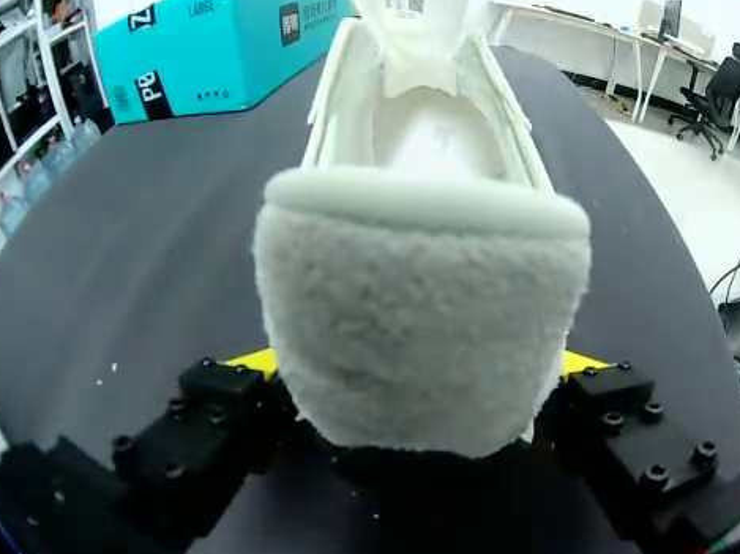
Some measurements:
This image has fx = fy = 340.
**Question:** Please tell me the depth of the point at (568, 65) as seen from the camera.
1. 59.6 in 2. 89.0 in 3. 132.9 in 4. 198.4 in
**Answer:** 2

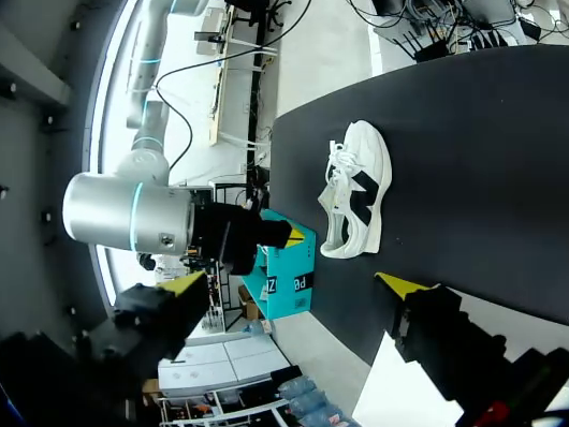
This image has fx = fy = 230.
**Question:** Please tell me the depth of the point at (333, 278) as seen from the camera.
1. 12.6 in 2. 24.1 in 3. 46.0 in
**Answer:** 2

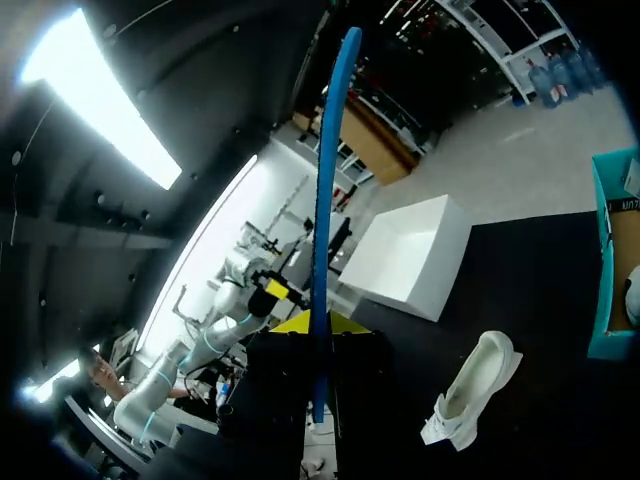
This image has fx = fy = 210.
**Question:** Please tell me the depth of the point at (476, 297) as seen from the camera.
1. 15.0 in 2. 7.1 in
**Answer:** 1

